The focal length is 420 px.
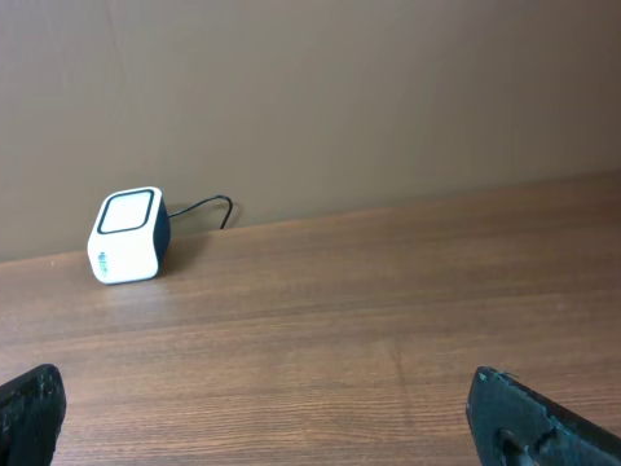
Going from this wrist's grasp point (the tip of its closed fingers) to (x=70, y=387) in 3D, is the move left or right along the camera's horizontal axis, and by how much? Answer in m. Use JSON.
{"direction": "left", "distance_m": 0.211}

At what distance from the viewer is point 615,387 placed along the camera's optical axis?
308 mm

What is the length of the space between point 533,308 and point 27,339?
1.699 feet

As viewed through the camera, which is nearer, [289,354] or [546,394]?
[546,394]

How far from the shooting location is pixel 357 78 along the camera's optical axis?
56.3 centimetres

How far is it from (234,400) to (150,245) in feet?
0.833

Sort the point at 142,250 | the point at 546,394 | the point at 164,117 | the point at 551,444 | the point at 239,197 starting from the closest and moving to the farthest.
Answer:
the point at 551,444, the point at 546,394, the point at 142,250, the point at 164,117, the point at 239,197

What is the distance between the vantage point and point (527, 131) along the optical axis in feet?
1.977

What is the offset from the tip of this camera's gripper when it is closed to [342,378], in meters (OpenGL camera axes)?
(0.035, -0.082, -0.246)

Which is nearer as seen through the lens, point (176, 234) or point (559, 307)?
point (559, 307)

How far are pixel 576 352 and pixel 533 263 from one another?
5.12 inches

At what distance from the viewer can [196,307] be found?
455mm

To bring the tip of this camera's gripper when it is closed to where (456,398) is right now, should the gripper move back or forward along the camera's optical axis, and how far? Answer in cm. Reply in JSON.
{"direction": "forward", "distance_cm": 21.9}

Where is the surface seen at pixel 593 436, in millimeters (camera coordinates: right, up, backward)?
(42, -31, -68)

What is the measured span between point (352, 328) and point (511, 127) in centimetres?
38.8

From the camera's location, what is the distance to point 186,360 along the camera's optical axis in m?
0.379

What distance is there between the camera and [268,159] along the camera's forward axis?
60.7cm

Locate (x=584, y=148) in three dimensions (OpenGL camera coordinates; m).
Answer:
(0.374, 0.117, -0.616)

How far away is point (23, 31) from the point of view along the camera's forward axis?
516 millimetres

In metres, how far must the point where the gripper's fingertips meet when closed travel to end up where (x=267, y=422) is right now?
0.241

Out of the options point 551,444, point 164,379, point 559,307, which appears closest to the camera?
point 551,444

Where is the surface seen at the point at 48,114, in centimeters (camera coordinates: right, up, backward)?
(-37.7, 17.1, -56.4)

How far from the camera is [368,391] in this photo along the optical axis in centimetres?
32.7

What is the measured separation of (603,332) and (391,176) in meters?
0.333

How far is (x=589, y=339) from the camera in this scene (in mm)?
350

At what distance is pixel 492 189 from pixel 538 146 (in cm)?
8.2

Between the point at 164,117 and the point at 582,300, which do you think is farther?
the point at 164,117
